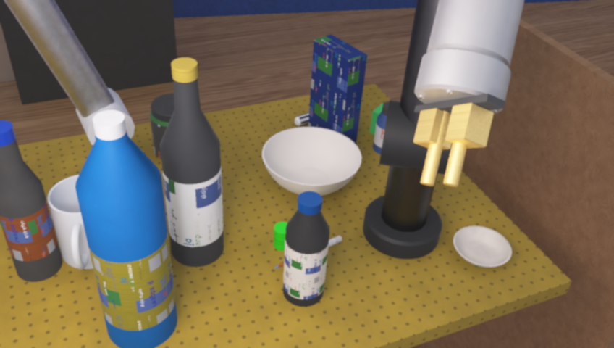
The bowl at pixel column 311, row 159 and the bottle at pixel column 305, row 251 are 33.5 centimetres apart.
The cylinder at pixel column 279, row 235 and the surface at column 374, row 346 are 21.1 centimetres apart.
The surface at column 154, row 83 and the surface at column 182, row 309 are 211.7 centimetres apart.
The surface at column 55, row 237 and the surface at column 394, row 199 are 47.0 centimetres apart.
The surface at column 44, row 69 and the surface at column 153, row 88 are 45.1 centimetres apart.
Between the surface at column 153, row 88 and the bottle at pixel column 305, row 251, the nearer to the camera turns out to be the bottle at pixel column 305, row 251.
Of the bowl at pixel column 311, row 159 and the cylinder at pixel column 279, row 235, nearest the camera position is the cylinder.
